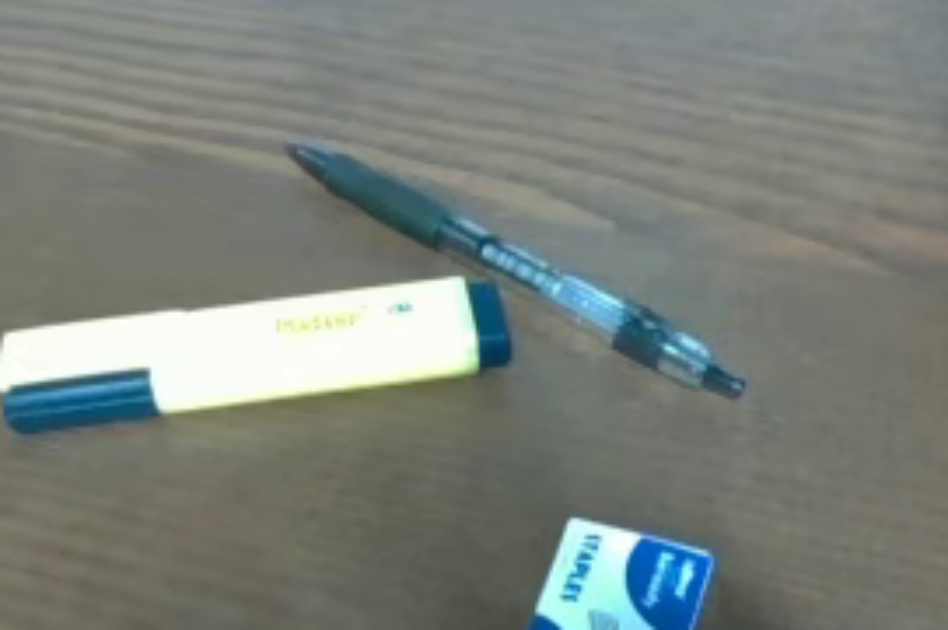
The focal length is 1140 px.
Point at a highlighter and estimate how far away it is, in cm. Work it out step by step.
Pixel: (169, 362)
Edges: (246, 304), (258, 401)
Size in pixels = √((258 - 246)² + (401 - 304)²) = 98 px
Real size ≈ 2.3 cm
Depth = focal length × real size / size in pixels = 1140 × 2.3 / 98 = 26.8 cm
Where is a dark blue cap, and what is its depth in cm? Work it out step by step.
Pixel: (92, 400)
Edges: (4, 414), (153, 392)
Size in pixels = √((153 - 4)² + (414 - 392)²) = 151 px
Real size ≈ 3.3 cm
Depth = focal length × real size / size in pixels = 1140 × 3.3 / 151 = 24.9 cm
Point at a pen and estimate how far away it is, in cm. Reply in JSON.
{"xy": [652, 344], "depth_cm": 27.7}
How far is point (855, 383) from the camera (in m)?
0.279
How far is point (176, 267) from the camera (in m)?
0.297
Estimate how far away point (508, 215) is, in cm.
31.3
